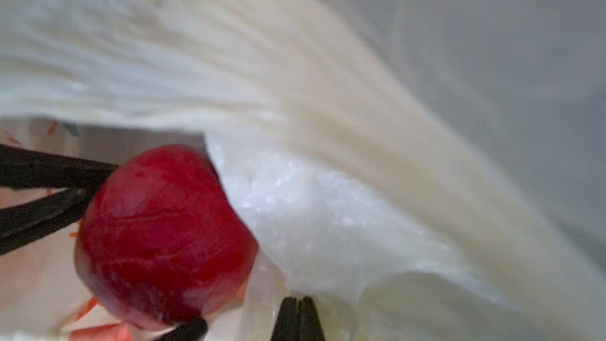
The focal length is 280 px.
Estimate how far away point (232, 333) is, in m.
0.129
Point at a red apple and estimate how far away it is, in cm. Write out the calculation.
Pixel: (165, 253)
Edge pixels: (116, 170), (200, 315)
Span in the image = sqrt((200 - 116)^2 + (315 - 170)^2) = 168 px
Real span: about 5.7 cm
Depth = focal length * real span / span in the image = 280 * 5.7 / 168 = 9.5 cm
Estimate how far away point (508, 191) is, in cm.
10.4
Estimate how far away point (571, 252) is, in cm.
10.1
